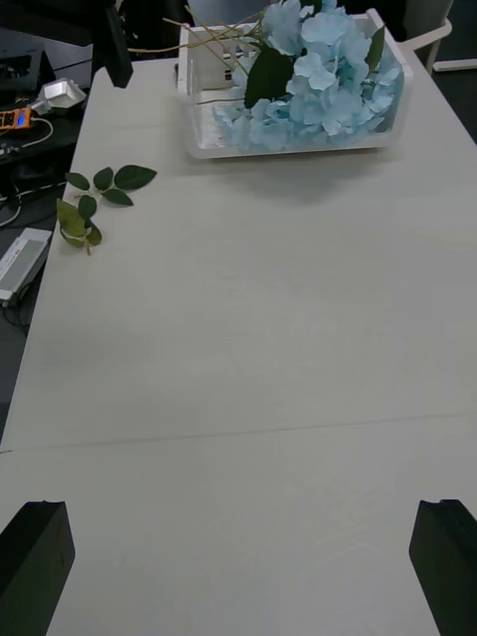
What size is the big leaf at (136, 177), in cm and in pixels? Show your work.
Physical size ≈ 6.7 cm
Edge pixels: (114, 177), (153, 177)
Apparent size = 153 - 114 = 39 px
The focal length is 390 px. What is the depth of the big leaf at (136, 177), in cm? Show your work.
Distance = focal length * physical size / apparent size = 390 * 6.7 / 39 = 67.0 cm
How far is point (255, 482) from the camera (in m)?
0.404
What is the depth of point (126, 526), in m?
0.387
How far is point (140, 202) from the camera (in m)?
0.644
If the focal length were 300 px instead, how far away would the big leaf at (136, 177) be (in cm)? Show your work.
Distance = focal length * physical size / apparent size = 300 * 6.7 / 39 = 51.5 cm
